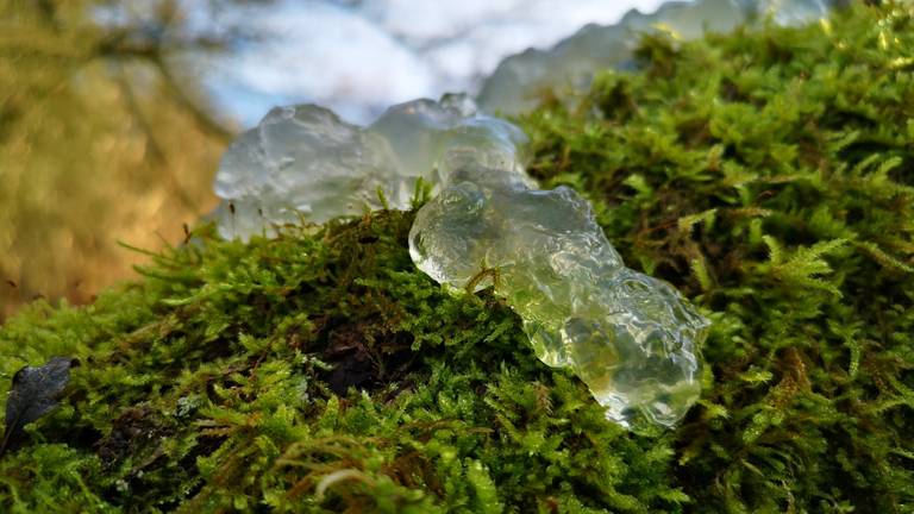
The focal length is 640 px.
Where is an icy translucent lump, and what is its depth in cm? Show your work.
Location: (352, 162)
Edges: (217, 188), (519, 129)
Size in pixels = √((519 − 217)² + (188 − 129)²) = 308 px
Actual size ≈ 5.5 cm
Distance from the camera = focal length × actual size / size in pixels = 640 × 5.5 / 308 = 11.4 cm
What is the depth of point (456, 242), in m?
0.09
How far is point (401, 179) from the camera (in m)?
0.12
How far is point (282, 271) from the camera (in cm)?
9.4
